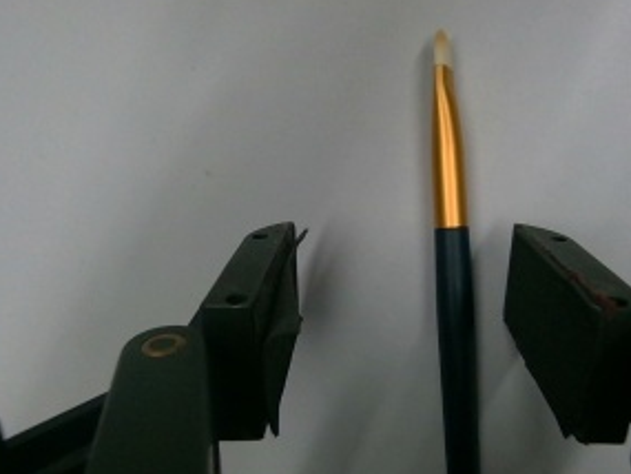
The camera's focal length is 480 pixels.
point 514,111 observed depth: 0.11 meters
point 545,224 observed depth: 0.10 meters
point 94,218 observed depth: 0.13 meters
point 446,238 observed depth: 0.11 meters
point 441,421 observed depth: 0.11 meters
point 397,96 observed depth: 0.11 meters
